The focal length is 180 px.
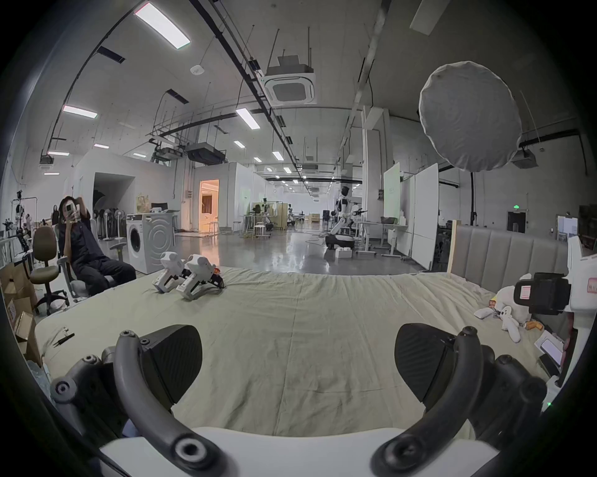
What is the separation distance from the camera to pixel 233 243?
15.647 ft

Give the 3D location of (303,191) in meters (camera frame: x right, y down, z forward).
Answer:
(0.179, -1.987, 7.139)

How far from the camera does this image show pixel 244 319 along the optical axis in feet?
1.773

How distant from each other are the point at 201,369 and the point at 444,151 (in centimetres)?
171.3

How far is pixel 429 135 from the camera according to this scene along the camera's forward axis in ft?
2.929

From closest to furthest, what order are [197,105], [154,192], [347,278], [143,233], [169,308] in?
1. [169,308]
2. [347,278]
3. [143,233]
4. [197,105]
5. [154,192]

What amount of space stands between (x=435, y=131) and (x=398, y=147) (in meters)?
6.260

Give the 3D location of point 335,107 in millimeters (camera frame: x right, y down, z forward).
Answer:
(1297, -4670, 5028)

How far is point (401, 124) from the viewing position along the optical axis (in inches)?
204.01

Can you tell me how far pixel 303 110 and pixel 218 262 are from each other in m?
5.976

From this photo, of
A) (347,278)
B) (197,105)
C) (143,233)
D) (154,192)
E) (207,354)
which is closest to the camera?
(207,354)

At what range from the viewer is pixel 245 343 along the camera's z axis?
1.373 feet

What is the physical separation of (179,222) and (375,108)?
25.299ft

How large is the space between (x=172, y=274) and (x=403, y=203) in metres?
4.333

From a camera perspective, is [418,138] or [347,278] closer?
[347,278]

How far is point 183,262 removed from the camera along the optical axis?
2.617 feet

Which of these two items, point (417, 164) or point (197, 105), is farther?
point (417, 164)

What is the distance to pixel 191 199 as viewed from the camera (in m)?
6.593

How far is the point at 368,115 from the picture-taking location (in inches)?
135.38

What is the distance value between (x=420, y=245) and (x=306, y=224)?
4.664m

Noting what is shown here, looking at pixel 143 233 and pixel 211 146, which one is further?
pixel 211 146

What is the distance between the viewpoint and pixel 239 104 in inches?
156.46

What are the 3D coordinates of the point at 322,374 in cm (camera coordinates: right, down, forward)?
(5.3, 30.9, 32.3)
